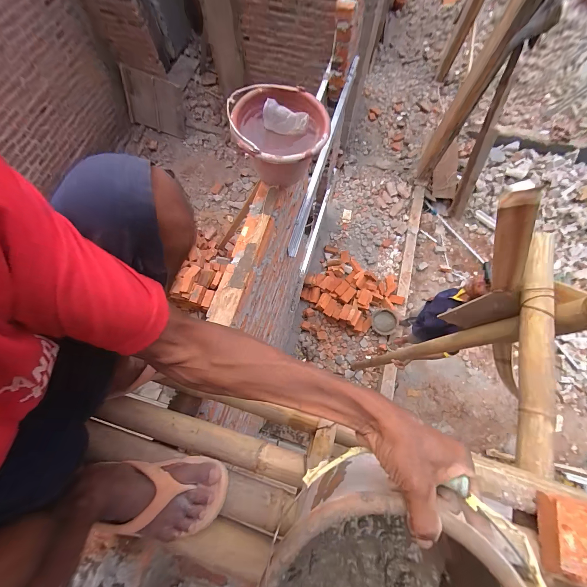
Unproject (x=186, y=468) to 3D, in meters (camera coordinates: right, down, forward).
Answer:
(-0.180, 0.295, 0.440)

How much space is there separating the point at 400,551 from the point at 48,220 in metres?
0.523

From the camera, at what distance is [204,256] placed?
2.632 metres

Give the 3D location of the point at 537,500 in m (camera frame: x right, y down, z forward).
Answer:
(0.391, 0.332, 0.416)

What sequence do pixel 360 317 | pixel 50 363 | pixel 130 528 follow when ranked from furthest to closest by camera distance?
1. pixel 360 317
2. pixel 130 528
3. pixel 50 363

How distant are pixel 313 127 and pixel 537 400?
812 millimetres

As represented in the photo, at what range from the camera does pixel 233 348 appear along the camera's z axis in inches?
11.39

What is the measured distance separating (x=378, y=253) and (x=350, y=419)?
2.694 meters

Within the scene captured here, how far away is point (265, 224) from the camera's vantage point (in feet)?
2.374

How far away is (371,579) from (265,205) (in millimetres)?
765

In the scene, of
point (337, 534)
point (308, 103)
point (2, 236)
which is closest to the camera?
point (2, 236)

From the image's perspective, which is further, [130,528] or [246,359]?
[130,528]

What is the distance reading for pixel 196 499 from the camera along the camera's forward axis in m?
0.422

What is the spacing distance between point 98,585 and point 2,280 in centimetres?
65.1

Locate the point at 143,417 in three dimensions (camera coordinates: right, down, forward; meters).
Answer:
(-0.299, 0.246, 0.517)

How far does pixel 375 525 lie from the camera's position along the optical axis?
1.169ft

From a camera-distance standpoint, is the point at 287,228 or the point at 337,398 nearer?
the point at 337,398

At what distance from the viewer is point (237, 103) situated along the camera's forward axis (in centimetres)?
68.4

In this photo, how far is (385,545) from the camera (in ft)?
1.136

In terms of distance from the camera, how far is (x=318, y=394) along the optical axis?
0.924ft

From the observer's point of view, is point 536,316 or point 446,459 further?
point 536,316

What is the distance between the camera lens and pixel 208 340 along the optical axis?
28.9 cm

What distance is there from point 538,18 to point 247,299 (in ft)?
8.947
